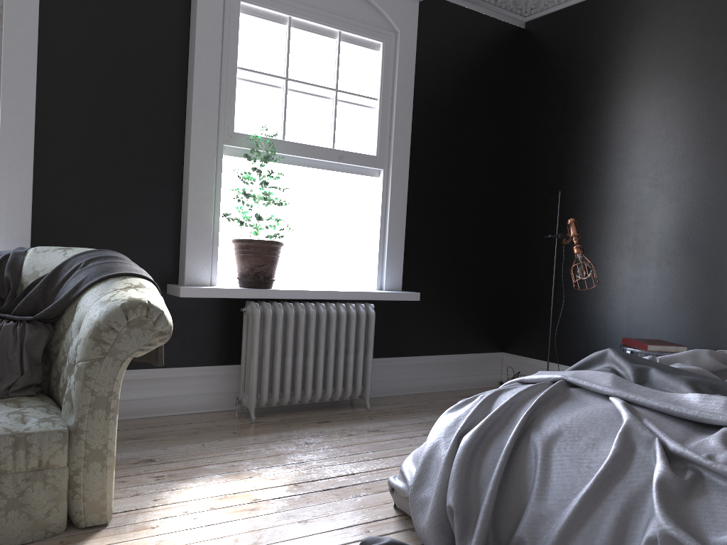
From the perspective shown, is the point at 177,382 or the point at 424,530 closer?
the point at 424,530

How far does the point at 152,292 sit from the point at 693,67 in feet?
13.8

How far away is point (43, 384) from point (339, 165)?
2.73m

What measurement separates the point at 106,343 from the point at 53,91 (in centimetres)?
213

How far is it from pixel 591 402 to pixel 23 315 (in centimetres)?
260

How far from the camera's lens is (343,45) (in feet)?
16.0

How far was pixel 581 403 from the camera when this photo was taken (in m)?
2.47

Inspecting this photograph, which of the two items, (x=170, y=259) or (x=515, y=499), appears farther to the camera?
(x=170, y=259)

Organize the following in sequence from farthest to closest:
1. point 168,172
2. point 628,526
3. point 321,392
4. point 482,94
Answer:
point 482,94 → point 321,392 → point 168,172 → point 628,526

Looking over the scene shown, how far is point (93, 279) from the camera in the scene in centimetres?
289

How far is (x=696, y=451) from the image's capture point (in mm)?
2001

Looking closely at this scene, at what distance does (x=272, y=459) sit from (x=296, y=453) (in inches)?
7.3

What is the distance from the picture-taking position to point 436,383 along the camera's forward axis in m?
5.69

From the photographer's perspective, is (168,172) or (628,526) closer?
(628,526)

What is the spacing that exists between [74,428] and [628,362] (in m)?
2.33

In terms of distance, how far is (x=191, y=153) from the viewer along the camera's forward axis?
4.23 metres

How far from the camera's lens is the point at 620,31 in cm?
519

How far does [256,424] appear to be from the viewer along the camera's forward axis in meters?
4.29

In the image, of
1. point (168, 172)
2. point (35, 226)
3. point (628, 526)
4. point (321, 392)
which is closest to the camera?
point (628, 526)

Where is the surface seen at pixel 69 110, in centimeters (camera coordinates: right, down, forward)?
(-184, -109, 393)

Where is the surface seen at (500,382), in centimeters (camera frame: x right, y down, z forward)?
(133, 95, 610)

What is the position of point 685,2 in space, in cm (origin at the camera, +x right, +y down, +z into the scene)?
(242, -213, 473)

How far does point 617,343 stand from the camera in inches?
202
